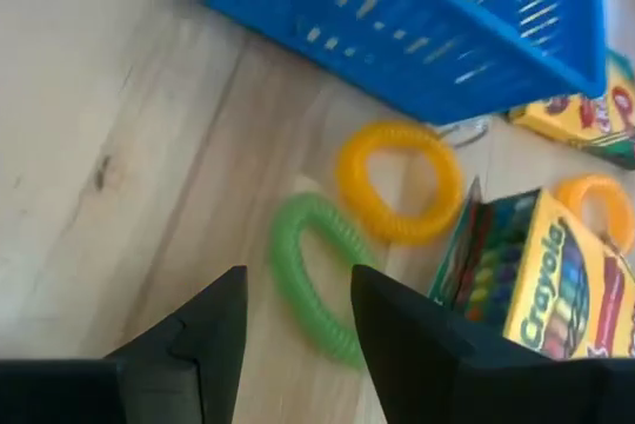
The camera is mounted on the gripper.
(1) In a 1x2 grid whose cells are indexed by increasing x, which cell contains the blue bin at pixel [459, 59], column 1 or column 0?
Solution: Column 1.
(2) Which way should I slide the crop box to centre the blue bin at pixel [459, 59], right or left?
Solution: Right.
